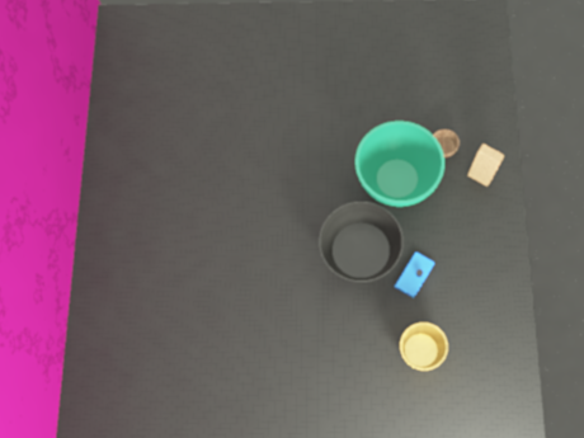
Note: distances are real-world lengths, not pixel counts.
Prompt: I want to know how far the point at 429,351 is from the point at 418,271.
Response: 14.1 cm.

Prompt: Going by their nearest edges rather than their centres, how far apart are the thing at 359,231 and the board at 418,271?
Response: 3.0 cm.

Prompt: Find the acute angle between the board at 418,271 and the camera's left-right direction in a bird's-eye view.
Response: 57 deg.

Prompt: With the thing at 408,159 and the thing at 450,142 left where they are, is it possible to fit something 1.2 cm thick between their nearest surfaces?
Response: Yes.

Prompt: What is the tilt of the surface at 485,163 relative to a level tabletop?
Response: 89 deg.

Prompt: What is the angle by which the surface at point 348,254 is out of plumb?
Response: 90 deg.

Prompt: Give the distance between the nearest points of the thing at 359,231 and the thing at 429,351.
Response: 9.7 cm.

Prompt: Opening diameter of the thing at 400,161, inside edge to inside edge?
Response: 14.6 cm.

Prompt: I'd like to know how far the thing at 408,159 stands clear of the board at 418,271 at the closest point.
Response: 8.6 cm.

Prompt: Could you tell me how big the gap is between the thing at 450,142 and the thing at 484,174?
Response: 4.2 cm.

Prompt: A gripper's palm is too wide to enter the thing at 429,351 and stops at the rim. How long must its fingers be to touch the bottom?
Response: 5.2 cm.

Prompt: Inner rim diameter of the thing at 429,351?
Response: 7.3 cm.

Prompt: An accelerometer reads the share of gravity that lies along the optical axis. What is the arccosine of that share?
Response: 20 deg.

